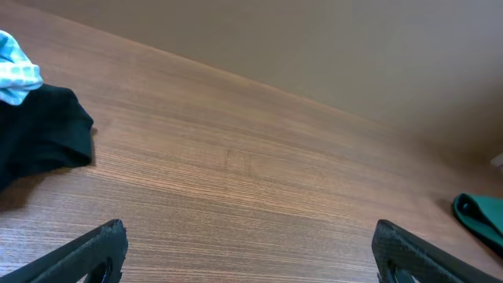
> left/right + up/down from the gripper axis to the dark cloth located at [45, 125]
left: 20.1 cm, down: 2.2 cm
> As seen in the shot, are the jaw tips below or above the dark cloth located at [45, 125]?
below
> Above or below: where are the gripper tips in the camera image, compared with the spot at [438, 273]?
above
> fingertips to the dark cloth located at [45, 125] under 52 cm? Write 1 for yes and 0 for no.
1
